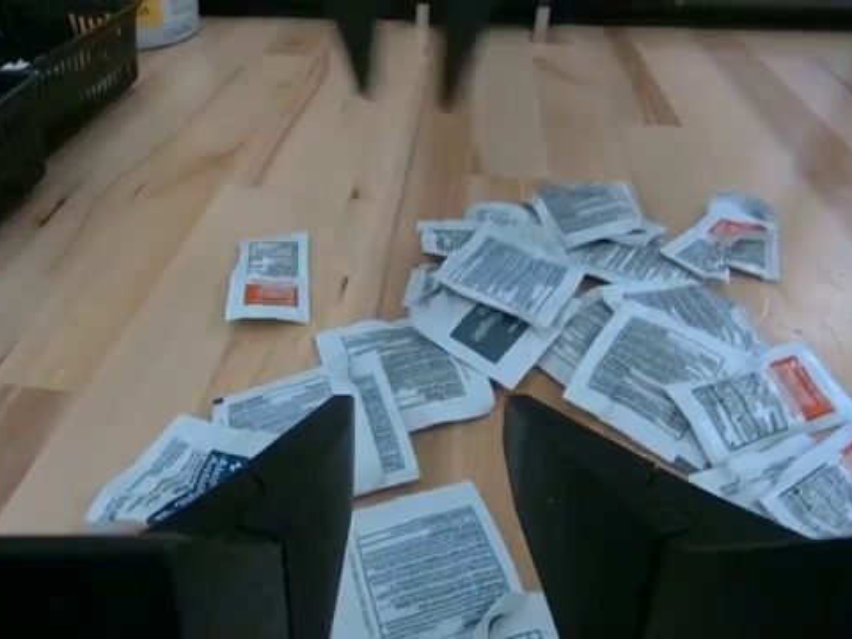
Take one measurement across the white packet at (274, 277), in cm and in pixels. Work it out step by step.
True size ≈ 3.2 cm
Opposite edges: (231, 277), (307, 277)
Apparent size = 307 − 231 = 76 px
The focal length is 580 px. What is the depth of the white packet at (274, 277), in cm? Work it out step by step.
Distance from the camera = focal length × true size / apparent size = 580 × 3.2 / 76 = 24.4 cm
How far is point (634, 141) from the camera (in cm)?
34.2
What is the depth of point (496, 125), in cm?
36.1
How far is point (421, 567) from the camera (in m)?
0.151
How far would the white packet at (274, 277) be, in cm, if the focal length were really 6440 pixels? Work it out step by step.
Distance from the camera = focal length × true size / apparent size = 6440 × 3.2 / 76 = 271.2 cm
